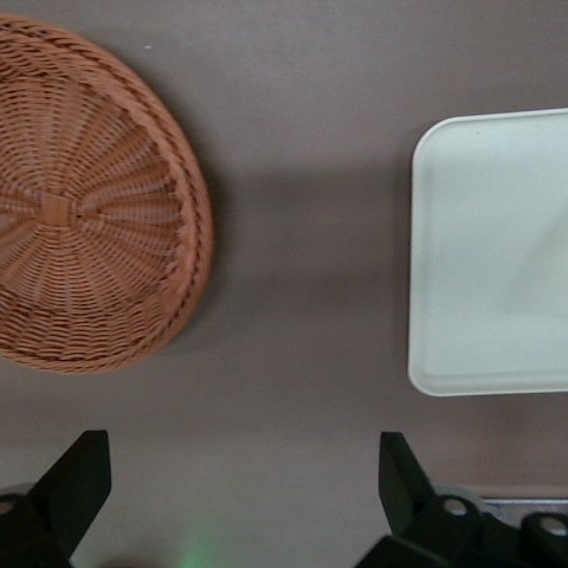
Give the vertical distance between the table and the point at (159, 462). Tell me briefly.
It's 0 inches up.

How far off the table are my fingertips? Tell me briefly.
The drop is 11 inches.

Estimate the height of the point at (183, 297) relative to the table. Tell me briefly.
It's 2 inches up.

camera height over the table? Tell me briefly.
It's 16 inches up.

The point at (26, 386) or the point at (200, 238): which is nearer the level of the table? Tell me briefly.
It's the point at (26, 386).

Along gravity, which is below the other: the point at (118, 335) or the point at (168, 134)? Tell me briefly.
The point at (118, 335) is lower.

